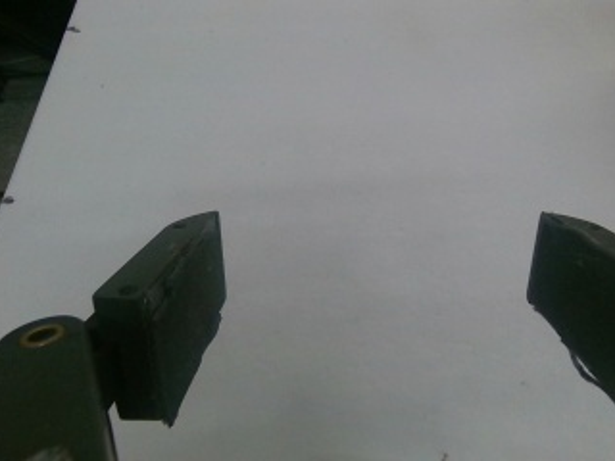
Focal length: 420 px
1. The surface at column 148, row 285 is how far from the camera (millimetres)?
69
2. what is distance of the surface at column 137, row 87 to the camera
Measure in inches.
8.5
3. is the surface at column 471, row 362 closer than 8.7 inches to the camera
yes
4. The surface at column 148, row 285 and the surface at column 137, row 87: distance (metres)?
0.178
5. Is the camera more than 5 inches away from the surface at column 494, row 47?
yes
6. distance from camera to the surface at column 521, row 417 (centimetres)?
12.7
